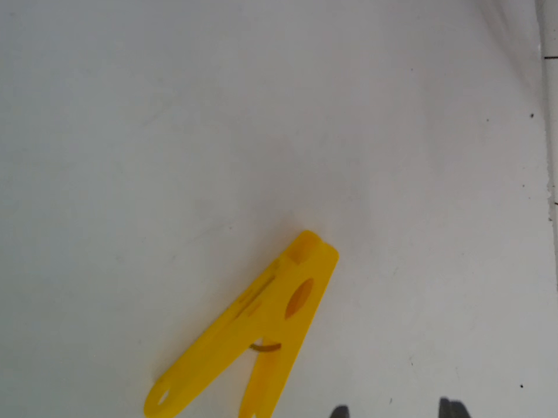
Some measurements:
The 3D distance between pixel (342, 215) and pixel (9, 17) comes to 9.3 cm.
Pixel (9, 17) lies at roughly 9.5 cm from the camera.
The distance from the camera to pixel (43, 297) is 10.6 cm.
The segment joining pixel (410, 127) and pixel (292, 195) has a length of 5.6 cm.
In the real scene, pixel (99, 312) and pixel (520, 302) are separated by 20.6 cm, point to point.
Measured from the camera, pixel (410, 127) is 14.5 cm away.
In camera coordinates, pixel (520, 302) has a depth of 20.5 cm.
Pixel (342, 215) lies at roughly 13.7 cm from the camera.
